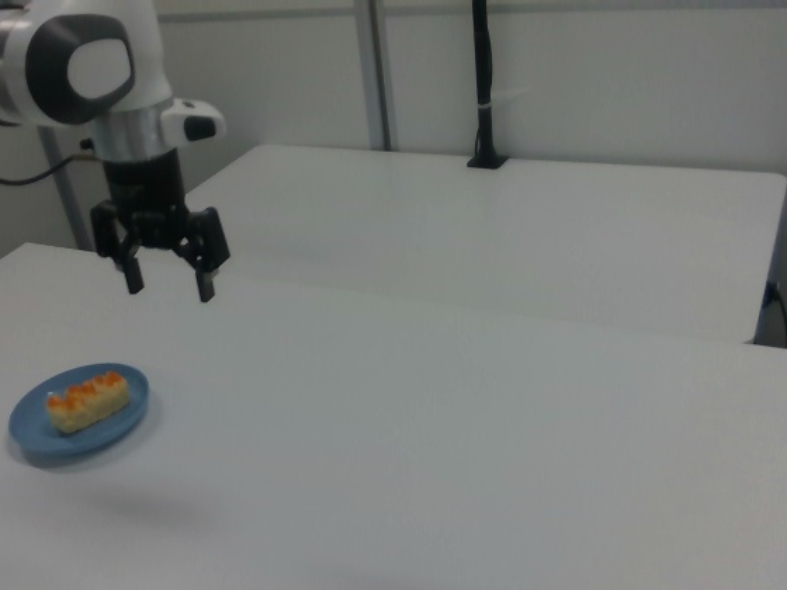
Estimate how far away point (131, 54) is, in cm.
77.0
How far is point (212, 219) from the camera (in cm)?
88.4
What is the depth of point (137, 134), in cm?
81.5
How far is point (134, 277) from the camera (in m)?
0.955
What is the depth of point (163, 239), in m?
0.892
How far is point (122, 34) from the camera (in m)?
0.754
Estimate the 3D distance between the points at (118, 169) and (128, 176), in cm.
1.3
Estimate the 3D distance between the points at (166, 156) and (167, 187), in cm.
3.2
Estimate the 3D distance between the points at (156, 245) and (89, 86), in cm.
21.7
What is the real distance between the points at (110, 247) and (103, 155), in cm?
13.8
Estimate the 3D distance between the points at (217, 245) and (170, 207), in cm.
6.2
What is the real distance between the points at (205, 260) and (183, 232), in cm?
3.9
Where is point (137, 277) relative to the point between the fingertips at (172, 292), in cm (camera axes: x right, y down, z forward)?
-4.1, -1.8, 0.8
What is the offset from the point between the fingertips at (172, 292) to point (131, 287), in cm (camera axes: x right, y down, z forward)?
-4.6, -0.6, 0.2
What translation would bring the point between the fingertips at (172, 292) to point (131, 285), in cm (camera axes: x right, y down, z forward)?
-4.6, -0.8, 0.2
